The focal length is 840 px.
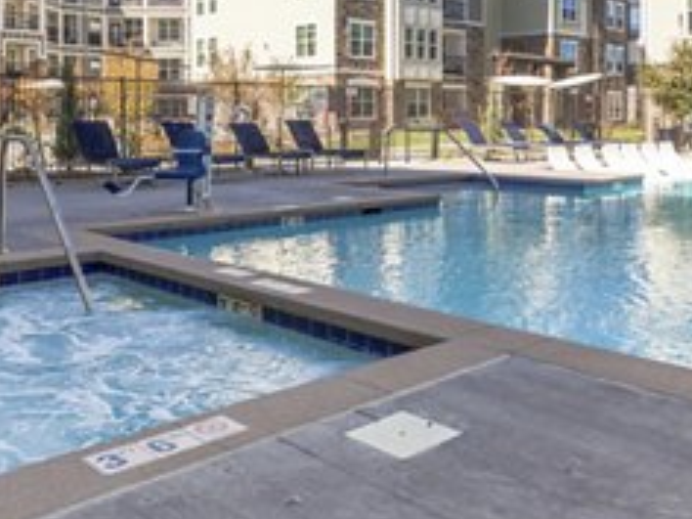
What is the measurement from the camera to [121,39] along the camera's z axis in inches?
1819

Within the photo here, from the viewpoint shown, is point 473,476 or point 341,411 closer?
point 473,476

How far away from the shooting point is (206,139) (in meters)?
9.38

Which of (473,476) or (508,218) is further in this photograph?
(508,218)

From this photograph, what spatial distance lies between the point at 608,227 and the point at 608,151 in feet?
21.9

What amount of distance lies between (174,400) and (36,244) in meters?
3.30

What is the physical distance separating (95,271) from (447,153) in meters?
17.2

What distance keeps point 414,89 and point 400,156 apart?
12.0m

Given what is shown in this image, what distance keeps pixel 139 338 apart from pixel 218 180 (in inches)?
346

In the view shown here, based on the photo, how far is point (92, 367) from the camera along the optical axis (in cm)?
510

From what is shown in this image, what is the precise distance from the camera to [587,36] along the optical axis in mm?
38841

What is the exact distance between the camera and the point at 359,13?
102 ft

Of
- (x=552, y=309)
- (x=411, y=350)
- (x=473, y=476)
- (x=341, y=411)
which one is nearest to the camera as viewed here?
(x=473, y=476)

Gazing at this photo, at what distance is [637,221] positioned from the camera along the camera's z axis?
35.0ft

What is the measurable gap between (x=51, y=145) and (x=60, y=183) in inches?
99.3

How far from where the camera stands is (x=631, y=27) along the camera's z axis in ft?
138

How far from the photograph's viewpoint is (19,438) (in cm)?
415

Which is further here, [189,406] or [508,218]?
[508,218]

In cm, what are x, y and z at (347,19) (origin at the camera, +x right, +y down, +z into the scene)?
(5, -898, 3056)

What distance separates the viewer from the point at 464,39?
3514cm

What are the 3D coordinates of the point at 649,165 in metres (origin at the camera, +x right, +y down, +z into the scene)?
(5.85, -1.83, 15.95)

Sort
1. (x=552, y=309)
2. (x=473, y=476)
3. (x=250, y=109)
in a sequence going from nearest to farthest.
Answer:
(x=473, y=476) → (x=552, y=309) → (x=250, y=109)

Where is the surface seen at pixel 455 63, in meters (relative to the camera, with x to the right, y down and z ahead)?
(4.66, -8.36, 34.87)
